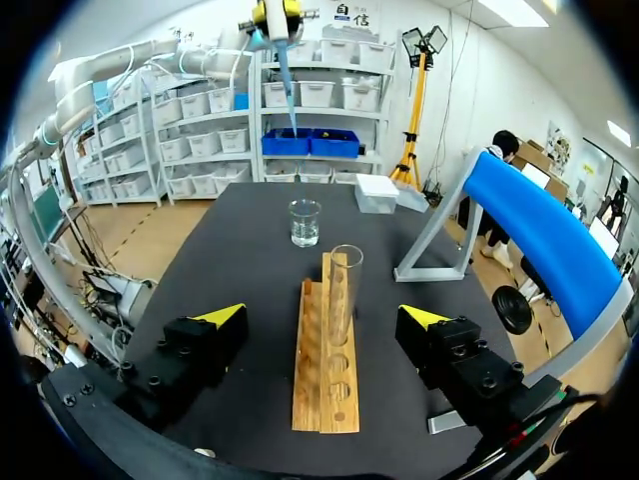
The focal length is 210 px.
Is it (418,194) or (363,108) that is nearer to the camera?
(418,194)

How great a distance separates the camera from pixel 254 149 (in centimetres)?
172.9

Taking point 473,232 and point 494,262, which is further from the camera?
point 494,262

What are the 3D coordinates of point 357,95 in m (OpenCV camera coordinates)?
(0.277, -1.115, 1.431)

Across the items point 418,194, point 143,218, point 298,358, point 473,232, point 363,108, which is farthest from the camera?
point 143,218

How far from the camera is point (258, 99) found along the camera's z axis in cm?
145.1

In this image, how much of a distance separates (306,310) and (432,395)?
0.232 metres

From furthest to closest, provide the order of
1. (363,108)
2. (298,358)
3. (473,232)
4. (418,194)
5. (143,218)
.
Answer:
(143,218) → (363,108) → (418,194) → (473,232) → (298,358)

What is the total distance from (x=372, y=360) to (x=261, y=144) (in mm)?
1847

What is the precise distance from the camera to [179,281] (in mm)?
338

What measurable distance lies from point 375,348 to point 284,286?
0.188m

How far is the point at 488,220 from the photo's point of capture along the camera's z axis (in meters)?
1.195

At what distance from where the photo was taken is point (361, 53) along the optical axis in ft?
4.031

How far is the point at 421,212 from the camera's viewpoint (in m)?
0.595

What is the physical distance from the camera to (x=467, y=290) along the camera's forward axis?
1.157 feet

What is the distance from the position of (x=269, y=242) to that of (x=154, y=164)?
99.52 inches

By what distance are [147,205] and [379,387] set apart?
3025 mm

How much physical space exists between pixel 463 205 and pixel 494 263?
81.7cm

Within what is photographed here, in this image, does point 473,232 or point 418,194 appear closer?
point 473,232

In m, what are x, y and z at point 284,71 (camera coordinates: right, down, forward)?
(-0.052, -0.213, 0.214)

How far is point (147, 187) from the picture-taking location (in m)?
2.089

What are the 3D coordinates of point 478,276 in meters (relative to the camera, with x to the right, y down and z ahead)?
(1.335, 0.371, 1.429)

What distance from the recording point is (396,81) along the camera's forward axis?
66.80 inches
